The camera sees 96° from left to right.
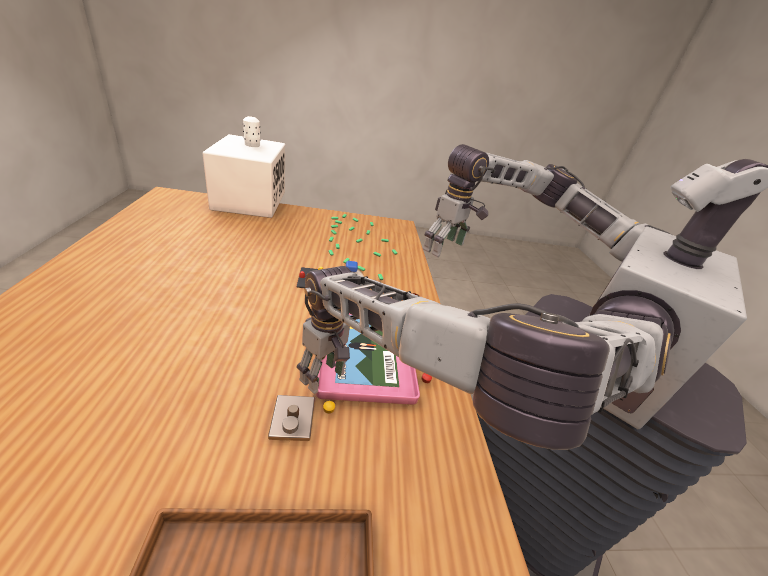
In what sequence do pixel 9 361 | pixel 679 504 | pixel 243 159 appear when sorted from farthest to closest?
pixel 679 504 > pixel 243 159 > pixel 9 361

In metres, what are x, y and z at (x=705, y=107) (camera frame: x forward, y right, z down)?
(2.726, 2.534, -1.423)

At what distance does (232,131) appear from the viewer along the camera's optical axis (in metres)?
3.069

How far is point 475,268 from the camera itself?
3.147m

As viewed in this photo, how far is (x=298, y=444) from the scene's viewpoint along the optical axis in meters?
0.746

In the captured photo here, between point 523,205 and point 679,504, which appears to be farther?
point 523,205

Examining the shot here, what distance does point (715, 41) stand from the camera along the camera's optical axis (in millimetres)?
2702

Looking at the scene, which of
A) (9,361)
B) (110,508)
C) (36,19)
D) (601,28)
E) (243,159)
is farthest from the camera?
(601,28)

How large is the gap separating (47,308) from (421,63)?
2985 millimetres

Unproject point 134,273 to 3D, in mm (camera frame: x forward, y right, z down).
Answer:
(1123, -810, -47)

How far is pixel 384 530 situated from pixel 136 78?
3.648m

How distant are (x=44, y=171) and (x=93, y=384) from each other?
248.6 cm

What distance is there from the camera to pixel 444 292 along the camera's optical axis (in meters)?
2.726

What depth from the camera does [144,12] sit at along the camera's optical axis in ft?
8.445

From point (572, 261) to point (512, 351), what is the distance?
3.856m

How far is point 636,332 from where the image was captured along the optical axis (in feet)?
1.464

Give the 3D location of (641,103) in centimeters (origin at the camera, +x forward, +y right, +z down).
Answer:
(315.5, 234.9, -168.3)

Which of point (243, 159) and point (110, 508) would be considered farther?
point (243, 159)

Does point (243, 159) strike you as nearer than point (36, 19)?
Yes

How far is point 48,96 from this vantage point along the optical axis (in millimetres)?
2316

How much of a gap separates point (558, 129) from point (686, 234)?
3113 mm

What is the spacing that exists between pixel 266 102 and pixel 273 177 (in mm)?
1854

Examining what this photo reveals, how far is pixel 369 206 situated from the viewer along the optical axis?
11.640 feet
